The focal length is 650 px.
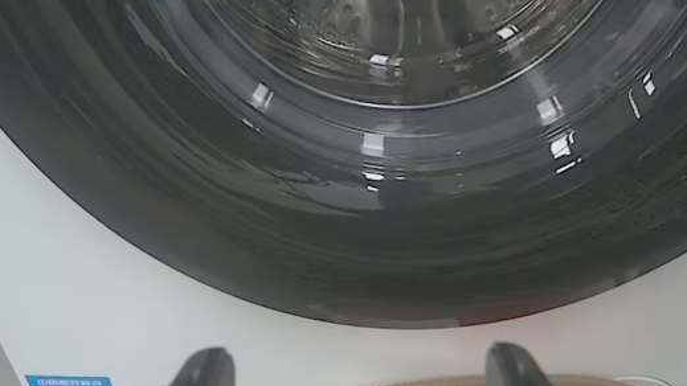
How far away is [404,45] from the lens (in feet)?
1.25

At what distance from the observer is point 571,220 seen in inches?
14.42

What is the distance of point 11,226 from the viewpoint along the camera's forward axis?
423mm

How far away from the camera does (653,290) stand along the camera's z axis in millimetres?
437

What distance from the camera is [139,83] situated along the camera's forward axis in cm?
35.1

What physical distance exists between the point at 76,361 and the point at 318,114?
0.28 meters

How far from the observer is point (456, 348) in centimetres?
46.9

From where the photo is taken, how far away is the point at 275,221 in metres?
0.38

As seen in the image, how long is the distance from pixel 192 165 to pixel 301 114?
0.07 metres

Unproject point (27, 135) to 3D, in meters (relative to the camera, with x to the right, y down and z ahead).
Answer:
(-0.167, -0.030, 0.347)

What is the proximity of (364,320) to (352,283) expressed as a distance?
3.2 cm

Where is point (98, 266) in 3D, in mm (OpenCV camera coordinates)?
(-166, 51, 438)

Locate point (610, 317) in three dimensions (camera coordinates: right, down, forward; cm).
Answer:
(19.3, 9.0, 45.1)

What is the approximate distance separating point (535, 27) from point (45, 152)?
0.910 feet

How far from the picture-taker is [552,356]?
472 millimetres

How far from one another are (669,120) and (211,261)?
0.880 feet

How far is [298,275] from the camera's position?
0.39 meters

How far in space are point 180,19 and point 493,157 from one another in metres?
0.19
